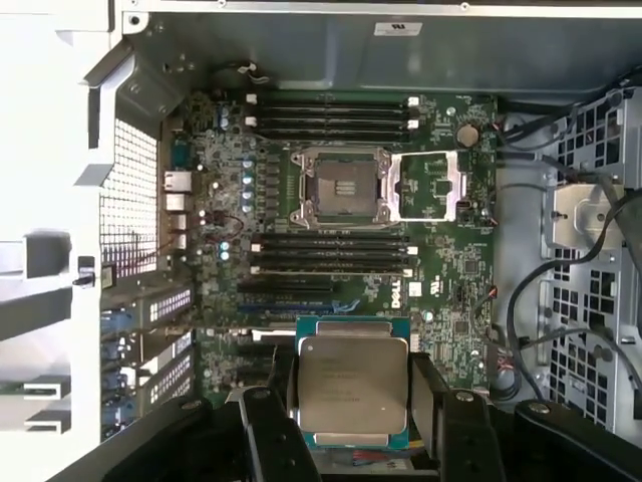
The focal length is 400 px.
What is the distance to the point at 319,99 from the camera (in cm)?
37.1

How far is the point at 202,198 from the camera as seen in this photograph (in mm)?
372

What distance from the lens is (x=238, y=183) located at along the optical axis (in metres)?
0.373

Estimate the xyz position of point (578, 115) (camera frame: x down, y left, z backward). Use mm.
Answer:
(-117, -231, -354)

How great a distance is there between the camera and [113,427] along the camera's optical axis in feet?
0.834

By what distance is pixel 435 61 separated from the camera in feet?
1.013

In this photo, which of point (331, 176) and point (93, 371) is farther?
point (331, 176)

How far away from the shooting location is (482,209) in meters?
0.377

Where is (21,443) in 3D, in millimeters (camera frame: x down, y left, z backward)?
(206, 314, -411)

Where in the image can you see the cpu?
[351,384]

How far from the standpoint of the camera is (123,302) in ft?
0.875

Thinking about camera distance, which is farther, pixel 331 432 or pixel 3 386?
pixel 3 386

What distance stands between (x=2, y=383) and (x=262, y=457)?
456mm

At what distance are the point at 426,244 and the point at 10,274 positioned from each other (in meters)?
0.394

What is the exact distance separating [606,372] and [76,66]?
0.428 meters

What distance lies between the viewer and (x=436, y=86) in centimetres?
36.1

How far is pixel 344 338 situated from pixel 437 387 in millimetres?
43

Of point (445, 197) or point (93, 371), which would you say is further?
point (445, 197)
